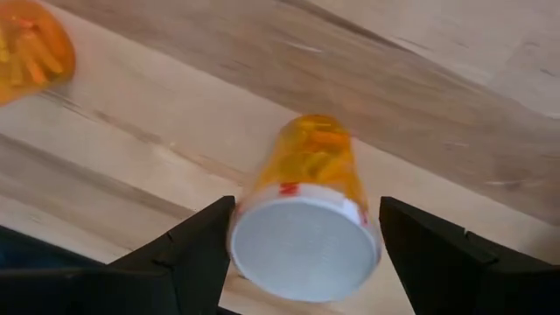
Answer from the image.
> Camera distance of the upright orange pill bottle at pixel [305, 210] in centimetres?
7.2
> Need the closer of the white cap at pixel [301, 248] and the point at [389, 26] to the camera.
white cap at pixel [301, 248]
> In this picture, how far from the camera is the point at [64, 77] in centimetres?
13.7
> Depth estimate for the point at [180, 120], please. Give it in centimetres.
15.2
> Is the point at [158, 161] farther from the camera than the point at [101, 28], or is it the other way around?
point at [158, 161]
